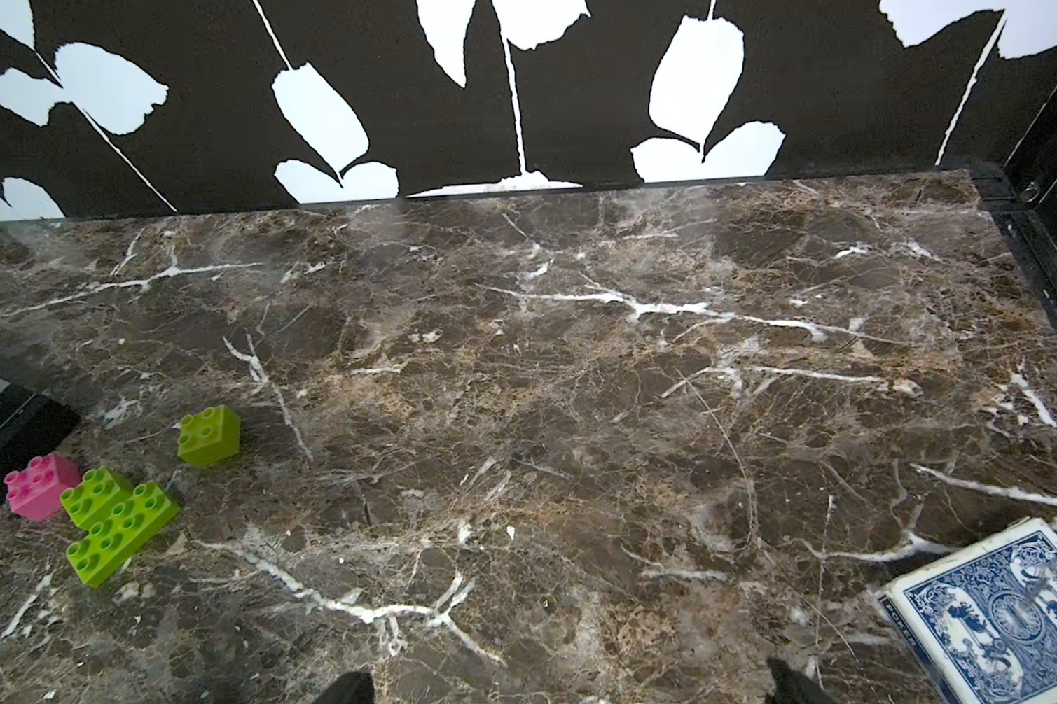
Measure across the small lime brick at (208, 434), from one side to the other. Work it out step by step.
Actual span: about 3.7 cm
Edge pixels: (200, 412), (218, 462)
Apparent span = sqrt((218 - 200)^2 + (462 - 412)^2) = 53 px
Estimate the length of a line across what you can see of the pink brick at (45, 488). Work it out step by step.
Actual span: about 3.9 cm
Edge pixels: (29, 463), (59, 511)
Apparent span = sqrt((59 - 29)^2 + (511 - 463)^2) = 57 px
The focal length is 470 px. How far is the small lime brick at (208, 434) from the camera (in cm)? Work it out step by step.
Distance from the camera = focal length * actual span / apparent span = 470 * 3.7 / 53 = 32.8 cm
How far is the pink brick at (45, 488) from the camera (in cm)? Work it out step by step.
Distance from the camera = focal length * actual span / apparent span = 470 * 3.9 / 57 = 32.2 cm
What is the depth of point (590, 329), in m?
0.373
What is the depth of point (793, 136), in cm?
44.2
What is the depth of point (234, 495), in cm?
33.5
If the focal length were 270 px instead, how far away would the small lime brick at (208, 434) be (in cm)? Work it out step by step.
Distance from the camera = focal length * actual span / apparent span = 270 * 3.7 / 53 = 18.8 cm
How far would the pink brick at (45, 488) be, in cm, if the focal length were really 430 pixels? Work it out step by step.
Distance from the camera = focal length * actual span / apparent span = 430 * 3.9 / 57 = 29.4 cm
